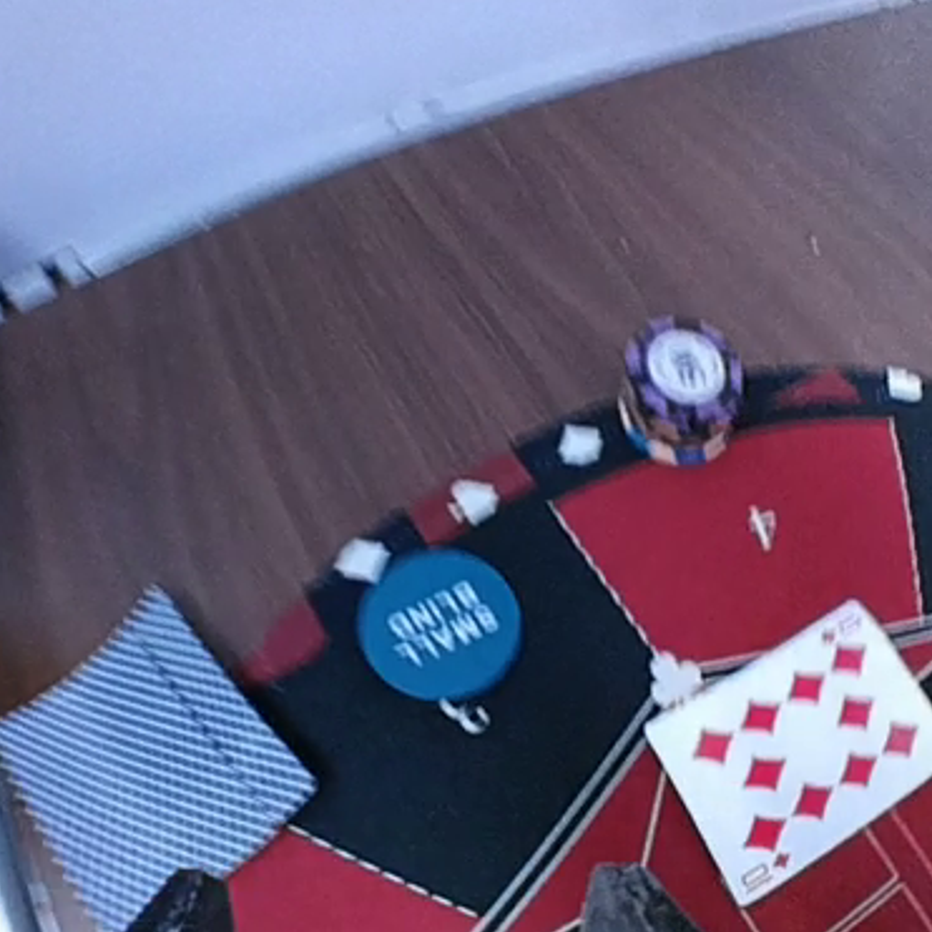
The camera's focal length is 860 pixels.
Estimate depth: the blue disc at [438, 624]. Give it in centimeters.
~25.6 cm
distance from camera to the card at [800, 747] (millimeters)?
~221 mm
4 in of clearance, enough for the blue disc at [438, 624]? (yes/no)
yes
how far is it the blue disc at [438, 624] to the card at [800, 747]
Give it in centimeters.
~11.6 cm
